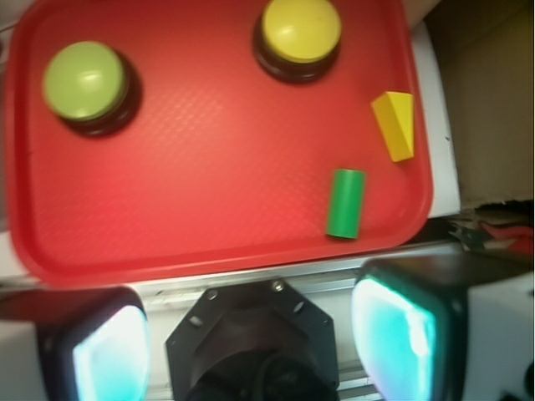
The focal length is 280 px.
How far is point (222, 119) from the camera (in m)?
0.280
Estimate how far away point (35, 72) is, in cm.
26.8
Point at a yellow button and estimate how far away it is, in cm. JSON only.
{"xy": [300, 35], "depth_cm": 25.1}
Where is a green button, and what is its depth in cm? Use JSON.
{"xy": [86, 83], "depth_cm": 23.8}
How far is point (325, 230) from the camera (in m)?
0.280
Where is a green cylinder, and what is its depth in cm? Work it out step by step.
Position in the image: (344, 203)
Edge pixels: (341, 238), (350, 169)
Apparent size = √((350 − 341)² + (238 − 169)²) = 70 px
True size ≈ 6.5 cm
Distance from the camera = focal length × true size / apparent size = 280 × 6.5 / 70 = 26.0 cm
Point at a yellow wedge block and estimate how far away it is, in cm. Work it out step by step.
Position in the image: (394, 124)
Edge pixels: (392, 91), (393, 161)
Apparent size = √((393 − 392)² + (161 − 91)²) = 70 px
True size ≈ 7.0 cm
Distance from the camera = focal length × true size / apparent size = 280 × 7.0 / 70 = 28.0 cm
